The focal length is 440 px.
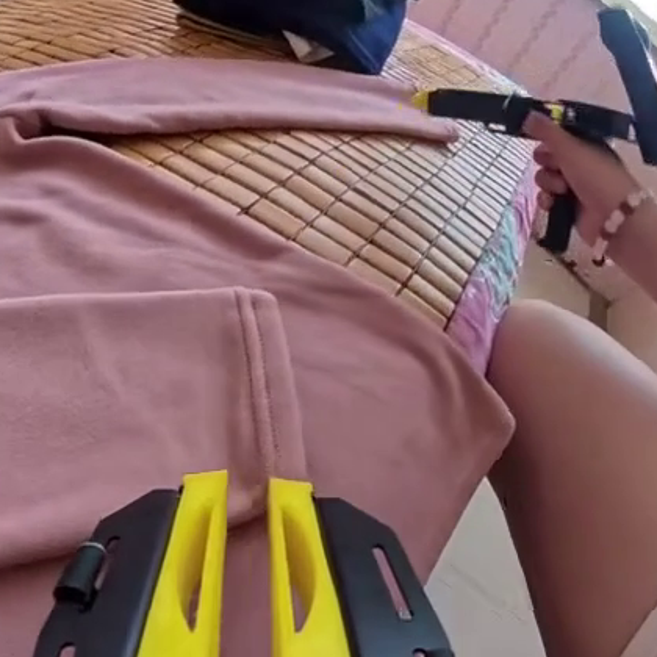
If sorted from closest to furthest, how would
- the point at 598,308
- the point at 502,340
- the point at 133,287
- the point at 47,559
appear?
the point at 47,559 → the point at 133,287 → the point at 502,340 → the point at 598,308

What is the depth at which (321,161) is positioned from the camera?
411mm

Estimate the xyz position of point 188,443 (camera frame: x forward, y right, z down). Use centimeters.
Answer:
(19.4, -6.5, 5.2)

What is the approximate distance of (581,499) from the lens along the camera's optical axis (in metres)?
0.272

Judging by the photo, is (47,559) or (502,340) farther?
(502,340)

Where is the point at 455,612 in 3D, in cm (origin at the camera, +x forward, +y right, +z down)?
(82.8, 31.2, 60.4)

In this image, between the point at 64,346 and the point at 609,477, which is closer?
the point at 64,346

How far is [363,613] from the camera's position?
0.232 ft

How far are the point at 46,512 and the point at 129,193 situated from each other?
21.7cm

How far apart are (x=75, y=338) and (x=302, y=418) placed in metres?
0.125

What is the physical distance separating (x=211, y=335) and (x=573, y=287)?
201.3 cm

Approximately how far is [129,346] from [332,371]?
0.112 metres

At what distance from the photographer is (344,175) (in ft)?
1.346

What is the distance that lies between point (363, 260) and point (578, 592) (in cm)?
28.4

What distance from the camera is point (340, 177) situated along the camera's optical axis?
0.405m

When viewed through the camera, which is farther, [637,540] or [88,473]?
[637,540]

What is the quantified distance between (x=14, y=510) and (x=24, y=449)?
0.029 m

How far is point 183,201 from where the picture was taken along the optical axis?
11.37 inches

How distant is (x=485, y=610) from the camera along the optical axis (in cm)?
85.6

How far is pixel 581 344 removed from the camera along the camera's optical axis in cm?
34.9

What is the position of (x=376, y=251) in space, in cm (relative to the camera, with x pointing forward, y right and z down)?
(35.7, 3.8, -6.2)

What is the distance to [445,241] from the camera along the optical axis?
1.343 ft

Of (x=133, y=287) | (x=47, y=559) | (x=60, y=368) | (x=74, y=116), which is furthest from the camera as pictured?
(x=74, y=116)
